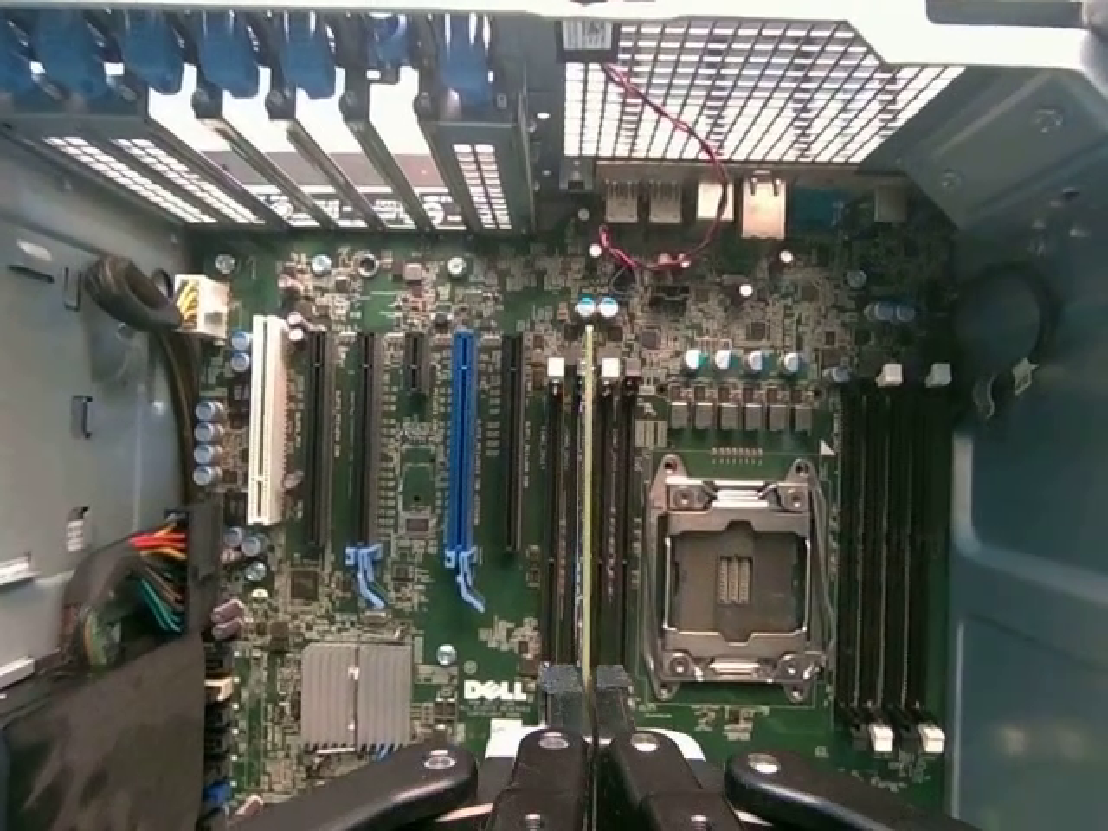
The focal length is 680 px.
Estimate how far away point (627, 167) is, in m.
0.258
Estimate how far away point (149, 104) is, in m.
0.184
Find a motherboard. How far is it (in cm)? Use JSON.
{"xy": [497, 463], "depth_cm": 29.0}
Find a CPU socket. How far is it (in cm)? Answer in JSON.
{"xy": [733, 570], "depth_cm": 28.6}
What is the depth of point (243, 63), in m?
0.175
